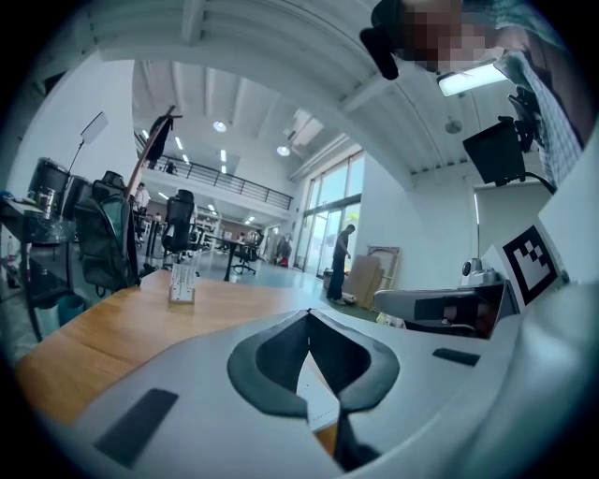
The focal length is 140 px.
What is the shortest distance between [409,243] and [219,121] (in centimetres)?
728.9

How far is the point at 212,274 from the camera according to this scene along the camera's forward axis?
2318 millimetres

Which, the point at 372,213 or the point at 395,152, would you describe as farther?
the point at 372,213

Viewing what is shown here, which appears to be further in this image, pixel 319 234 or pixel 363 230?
pixel 319 234

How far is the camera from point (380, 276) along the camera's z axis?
2458 mm

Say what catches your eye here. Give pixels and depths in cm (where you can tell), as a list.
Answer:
- book (316, 394)
- stand (182, 282): 43.2 cm

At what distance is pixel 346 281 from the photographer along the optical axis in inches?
114.12

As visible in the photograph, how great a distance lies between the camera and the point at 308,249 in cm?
545.1

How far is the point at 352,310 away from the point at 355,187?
3460 mm

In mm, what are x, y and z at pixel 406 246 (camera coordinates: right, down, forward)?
(1834, 84, 2301)

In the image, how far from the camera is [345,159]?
15.194 ft

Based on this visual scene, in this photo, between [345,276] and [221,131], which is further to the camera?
[221,131]

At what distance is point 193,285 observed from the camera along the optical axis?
0.458 meters

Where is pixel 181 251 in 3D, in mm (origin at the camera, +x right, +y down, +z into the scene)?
(-1723, 126, 1555)

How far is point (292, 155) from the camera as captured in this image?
606.0cm

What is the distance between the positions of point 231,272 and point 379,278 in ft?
10.063

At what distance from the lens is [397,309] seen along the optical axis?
121mm

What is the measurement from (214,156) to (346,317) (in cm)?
709.1
